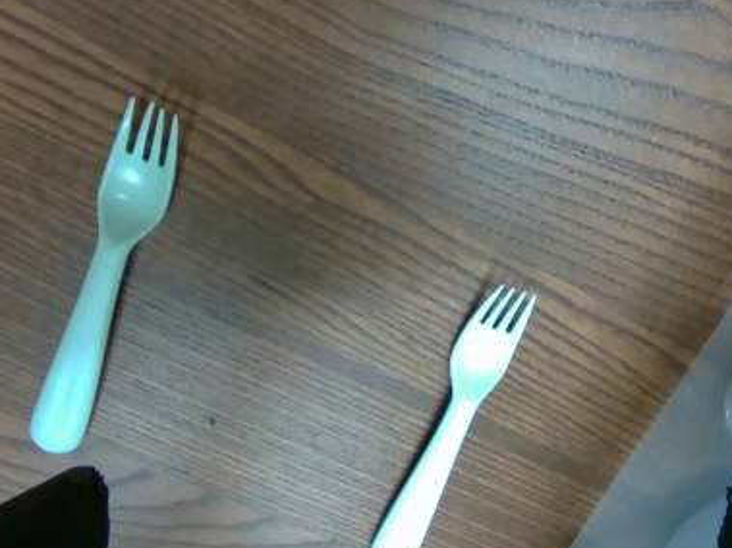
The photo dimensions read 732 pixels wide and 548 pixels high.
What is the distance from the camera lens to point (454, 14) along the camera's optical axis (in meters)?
0.230

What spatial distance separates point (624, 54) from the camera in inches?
9.19

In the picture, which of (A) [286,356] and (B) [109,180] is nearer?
(B) [109,180]

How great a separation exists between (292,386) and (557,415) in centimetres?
12.2

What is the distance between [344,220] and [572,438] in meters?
0.149

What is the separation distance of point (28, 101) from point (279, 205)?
98 millimetres

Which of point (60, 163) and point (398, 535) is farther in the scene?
point (398, 535)

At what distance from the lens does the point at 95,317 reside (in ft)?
0.851

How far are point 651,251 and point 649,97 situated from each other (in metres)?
0.064

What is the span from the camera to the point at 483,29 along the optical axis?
23.1 centimetres

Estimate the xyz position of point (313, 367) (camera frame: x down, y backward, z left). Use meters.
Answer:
(0.041, -0.276, 0.022)

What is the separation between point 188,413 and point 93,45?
153 millimetres

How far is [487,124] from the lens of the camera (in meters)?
0.242

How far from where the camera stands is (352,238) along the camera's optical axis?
257 mm

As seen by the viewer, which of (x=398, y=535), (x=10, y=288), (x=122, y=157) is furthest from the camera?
(x=398, y=535)

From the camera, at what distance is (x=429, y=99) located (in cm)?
24.0

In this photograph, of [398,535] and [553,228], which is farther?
[398,535]

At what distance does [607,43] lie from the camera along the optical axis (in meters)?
0.232

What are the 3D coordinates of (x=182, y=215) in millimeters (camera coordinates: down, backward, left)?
(-23, -254, 72)

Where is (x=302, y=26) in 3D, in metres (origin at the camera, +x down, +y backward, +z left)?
(-0.090, -0.232, 0.023)

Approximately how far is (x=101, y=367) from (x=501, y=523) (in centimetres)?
19.9

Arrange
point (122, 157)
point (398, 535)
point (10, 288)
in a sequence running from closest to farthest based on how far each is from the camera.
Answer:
point (122, 157) < point (10, 288) < point (398, 535)

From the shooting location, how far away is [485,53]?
0.234m
